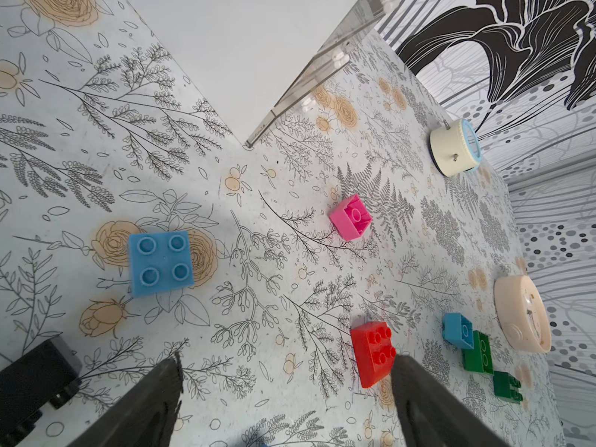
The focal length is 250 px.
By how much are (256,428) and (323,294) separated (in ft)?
0.350

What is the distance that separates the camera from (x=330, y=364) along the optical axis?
217 millimetres

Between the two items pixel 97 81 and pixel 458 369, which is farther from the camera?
pixel 458 369

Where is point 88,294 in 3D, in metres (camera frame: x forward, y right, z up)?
(0.130, -0.115, -0.037)

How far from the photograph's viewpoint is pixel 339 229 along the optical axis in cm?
25.8

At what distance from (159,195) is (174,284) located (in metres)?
0.061

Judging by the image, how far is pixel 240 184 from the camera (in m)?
0.207

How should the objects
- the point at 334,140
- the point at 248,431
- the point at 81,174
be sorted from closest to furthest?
the point at 81,174 → the point at 248,431 → the point at 334,140

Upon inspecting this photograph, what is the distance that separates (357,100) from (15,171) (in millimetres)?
358

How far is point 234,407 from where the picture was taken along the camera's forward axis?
0.528 ft

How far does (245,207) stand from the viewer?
205 millimetres

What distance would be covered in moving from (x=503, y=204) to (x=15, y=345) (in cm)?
86.9

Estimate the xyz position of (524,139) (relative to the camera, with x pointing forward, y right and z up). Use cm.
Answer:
(67.2, 56.5, 19.6)

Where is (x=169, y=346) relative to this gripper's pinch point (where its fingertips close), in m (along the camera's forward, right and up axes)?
(0.052, -0.072, -0.019)

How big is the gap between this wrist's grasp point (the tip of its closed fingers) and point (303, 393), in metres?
0.124

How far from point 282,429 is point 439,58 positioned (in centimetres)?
64.4

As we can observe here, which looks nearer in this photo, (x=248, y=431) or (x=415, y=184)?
(x=248, y=431)

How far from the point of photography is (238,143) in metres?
0.217

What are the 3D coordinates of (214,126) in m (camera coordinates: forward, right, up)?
(0.206, -0.071, 0.076)

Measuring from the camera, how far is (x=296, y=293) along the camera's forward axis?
0.214 meters

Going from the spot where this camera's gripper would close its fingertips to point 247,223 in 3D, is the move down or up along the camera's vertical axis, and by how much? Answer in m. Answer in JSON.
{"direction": "up", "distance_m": 0.051}

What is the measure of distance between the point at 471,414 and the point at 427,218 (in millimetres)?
365

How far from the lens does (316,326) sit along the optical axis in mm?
218

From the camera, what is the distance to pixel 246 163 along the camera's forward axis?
217mm

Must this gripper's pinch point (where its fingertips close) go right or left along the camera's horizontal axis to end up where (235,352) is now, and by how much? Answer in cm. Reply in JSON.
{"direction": "left", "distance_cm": 3.7}

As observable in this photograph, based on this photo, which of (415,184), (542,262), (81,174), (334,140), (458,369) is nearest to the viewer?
(81,174)

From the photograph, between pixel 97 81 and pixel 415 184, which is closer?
pixel 97 81
